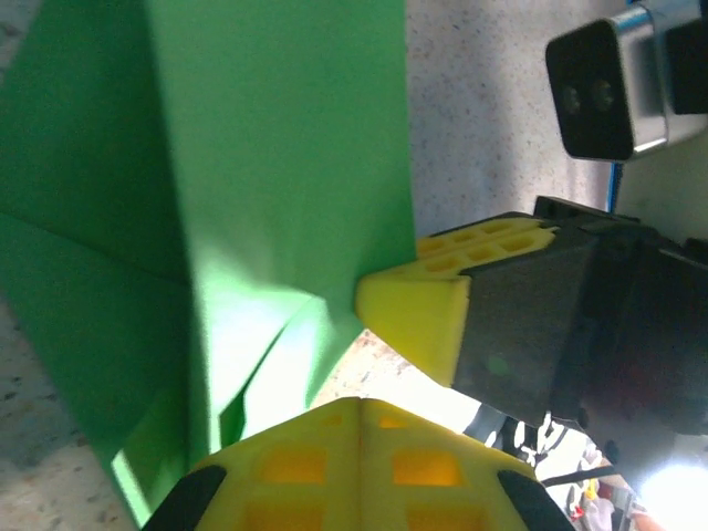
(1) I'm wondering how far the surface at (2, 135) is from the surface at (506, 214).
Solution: around 150mm
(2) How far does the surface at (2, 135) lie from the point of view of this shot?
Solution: around 74mm
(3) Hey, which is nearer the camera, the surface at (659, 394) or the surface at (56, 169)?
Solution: the surface at (56, 169)
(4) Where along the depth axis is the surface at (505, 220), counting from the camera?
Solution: around 154mm
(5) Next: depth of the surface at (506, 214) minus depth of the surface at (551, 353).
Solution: around 41mm
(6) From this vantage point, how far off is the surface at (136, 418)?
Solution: around 99mm
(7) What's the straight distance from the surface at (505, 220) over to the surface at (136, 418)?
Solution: around 129mm
